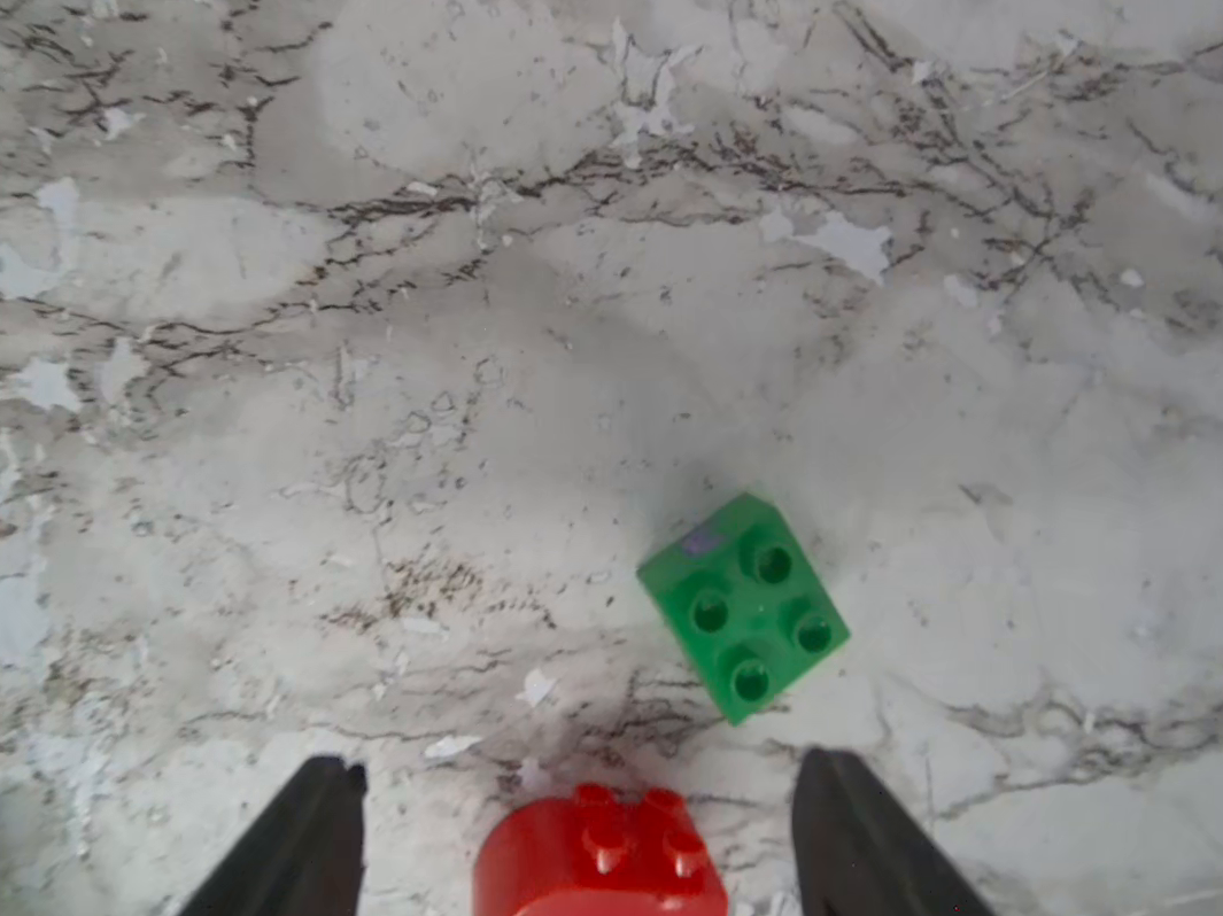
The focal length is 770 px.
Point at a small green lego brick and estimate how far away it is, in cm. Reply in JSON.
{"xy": [733, 584], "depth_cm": 16.0}
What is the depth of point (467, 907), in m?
0.174
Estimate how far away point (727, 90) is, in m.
0.182
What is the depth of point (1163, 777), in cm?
19.6
